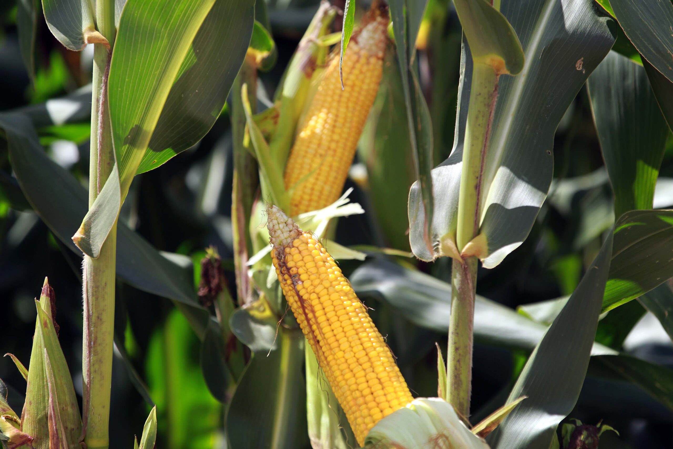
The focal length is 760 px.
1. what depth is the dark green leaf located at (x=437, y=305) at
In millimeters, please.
677
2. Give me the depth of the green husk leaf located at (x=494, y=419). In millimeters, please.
516
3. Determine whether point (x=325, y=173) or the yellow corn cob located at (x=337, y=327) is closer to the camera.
yellow corn cob located at (x=337, y=327)
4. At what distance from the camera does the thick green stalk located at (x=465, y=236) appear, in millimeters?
532
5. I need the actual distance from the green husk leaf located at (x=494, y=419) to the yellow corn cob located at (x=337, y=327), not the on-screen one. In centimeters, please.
12.5
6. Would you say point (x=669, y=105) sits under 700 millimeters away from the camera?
yes
